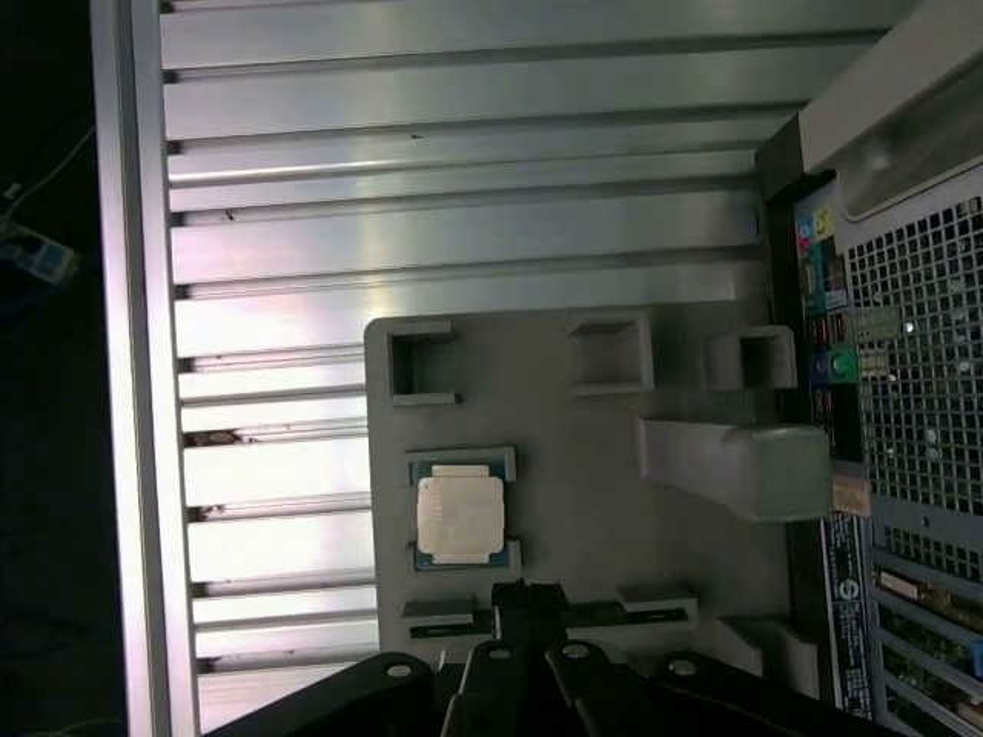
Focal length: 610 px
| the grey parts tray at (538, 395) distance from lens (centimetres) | 32.0 |
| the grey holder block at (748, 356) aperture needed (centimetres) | 4.3 |
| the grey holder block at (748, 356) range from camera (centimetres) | 31.0 |
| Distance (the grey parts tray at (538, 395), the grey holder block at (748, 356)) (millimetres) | 109 |
